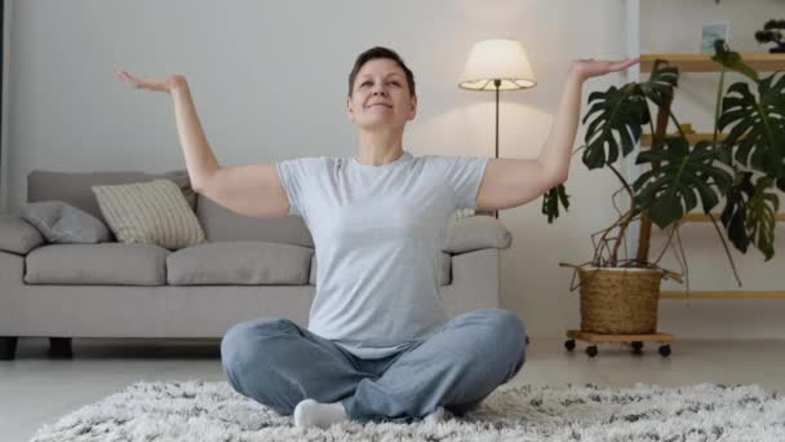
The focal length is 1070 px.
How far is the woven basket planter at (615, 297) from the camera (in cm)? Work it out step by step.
Opposite edges: (579, 300), (659, 300)
Physical size ≈ 33.8 cm
Size in pixels = 659 - 579 = 80 px
Depth = focal length × physical size / size in pixels = 1070 × 33.8 / 80 = 452.1 cm
